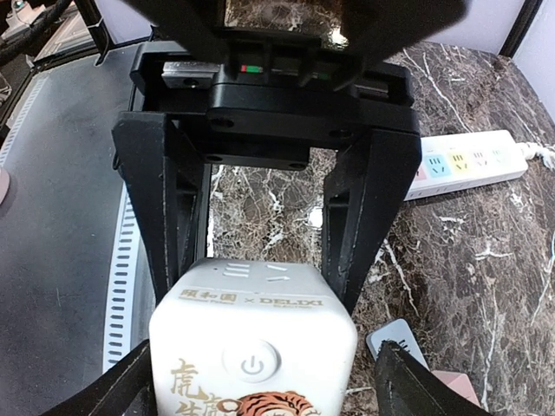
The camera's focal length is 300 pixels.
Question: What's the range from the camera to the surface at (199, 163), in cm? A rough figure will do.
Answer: I'd say 13 cm.

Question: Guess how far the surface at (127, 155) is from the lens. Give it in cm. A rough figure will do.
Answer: The camera is 9 cm from the surface at (127, 155).

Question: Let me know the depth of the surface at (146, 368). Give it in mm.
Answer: Close to 80 mm.

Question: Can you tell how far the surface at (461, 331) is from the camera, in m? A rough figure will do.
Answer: Roughly 0.28 m from the viewpoint.

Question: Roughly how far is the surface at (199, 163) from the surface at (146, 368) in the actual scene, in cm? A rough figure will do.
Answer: It comes to 9 cm.

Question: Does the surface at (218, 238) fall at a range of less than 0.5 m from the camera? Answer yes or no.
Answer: Yes

